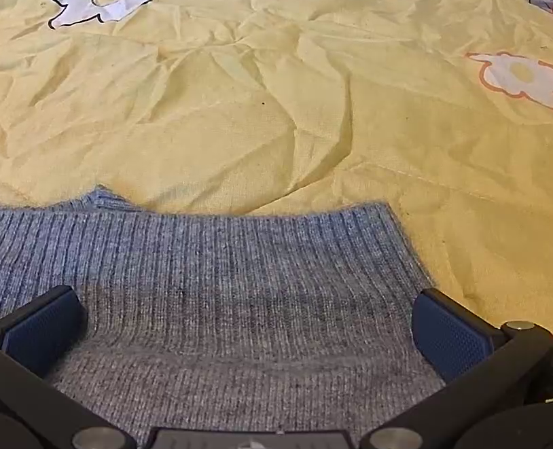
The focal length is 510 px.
### Which would the camera see as farther away: the surface at (47, 330) or the surface at (62, 49)?
That would be the surface at (62, 49).

### Checking: how far is the surface at (321, 394) from my camera right now in cm? A rough figure will do.
It's about 12 cm away.

### If you measured from the camera, would the surface at (369, 32) or the surface at (210, 168) be closer?
The surface at (210, 168) is closest.

### Need depth of the surface at (543, 132) from the camera. In cm, please. A rough figure will do.
Roughly 22 cm.

### Has the surface at (272, 372) got more than 9 cm of space between it and the camera? Reply YES or NO.
YES.

